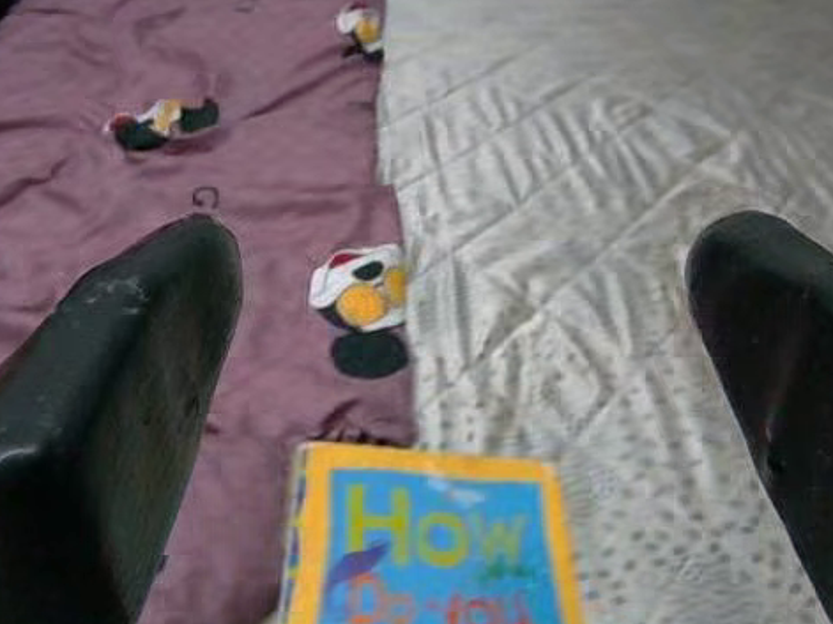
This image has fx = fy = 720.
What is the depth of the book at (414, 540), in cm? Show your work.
Physical span ~ 15.8 cm
Opposite edges: (289, 540), (568, 540)
Span in pixels = 568 - 289 = 279 px
Distance from the camera = focal length * physical span / span in pixels = 720 * 15.8 / 279 = 40.8 cm
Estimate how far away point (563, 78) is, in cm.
86.9
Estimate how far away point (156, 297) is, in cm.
7.3
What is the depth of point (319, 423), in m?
0.449
